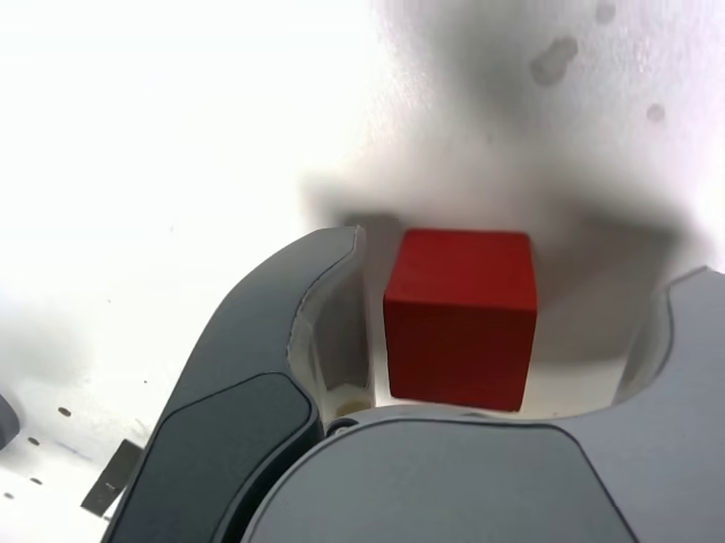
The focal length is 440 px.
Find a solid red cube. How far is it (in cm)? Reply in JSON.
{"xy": [459, 304], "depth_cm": 11.5}
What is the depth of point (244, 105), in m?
0.140
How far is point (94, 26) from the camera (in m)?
0.136
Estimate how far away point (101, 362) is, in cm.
24.0
